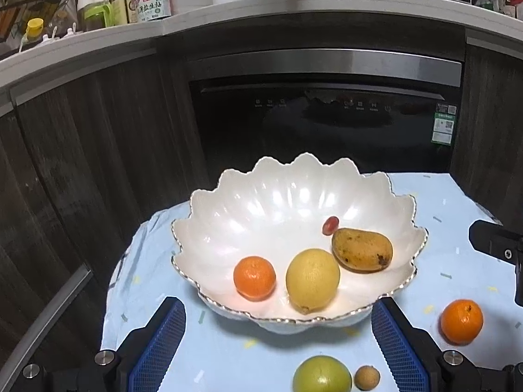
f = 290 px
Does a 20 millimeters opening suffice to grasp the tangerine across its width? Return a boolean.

false

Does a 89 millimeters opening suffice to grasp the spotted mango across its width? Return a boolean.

true

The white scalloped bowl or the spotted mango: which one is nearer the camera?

the spotted mango

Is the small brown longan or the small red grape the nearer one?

the small brown longan

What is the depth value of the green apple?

approximately 190 millimeters

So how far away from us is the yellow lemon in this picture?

approximately 260 millimeters

